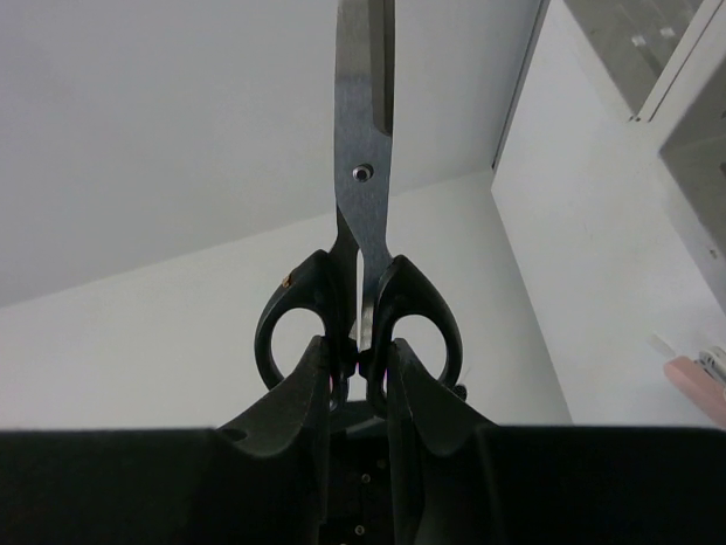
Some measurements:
Give me the direct distance from the surface at 413,416 to the surface at 52,373. -> 118.9 cm.
Estimate how far from the lens the surface at 413,416 is. -> 8.1 cm.
In this picture, how far from the camera is the surface at 40,197? -> 69.8 cm.
Who's closer to the camera, the surface at 717,35 or the surface at 213,181? -> The surface at 717,35.
Okay, the surface at 52,373 versus the surface at 236,171: which one's closer to the camera? -> The surface at 236,171.
Depth reading at the surface at 697,73? -> 14.2 cm.
